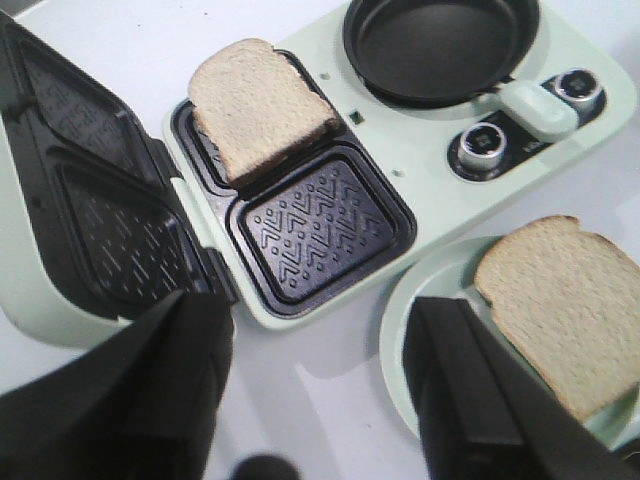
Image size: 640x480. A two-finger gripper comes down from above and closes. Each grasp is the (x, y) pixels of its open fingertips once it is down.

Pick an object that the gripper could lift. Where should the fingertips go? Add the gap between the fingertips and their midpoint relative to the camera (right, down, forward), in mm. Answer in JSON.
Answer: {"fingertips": [[454, 138], [498, 177]], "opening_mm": 48, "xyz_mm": [121, -47, 384]}

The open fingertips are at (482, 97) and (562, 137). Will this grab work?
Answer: No

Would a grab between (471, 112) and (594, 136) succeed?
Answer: Yes

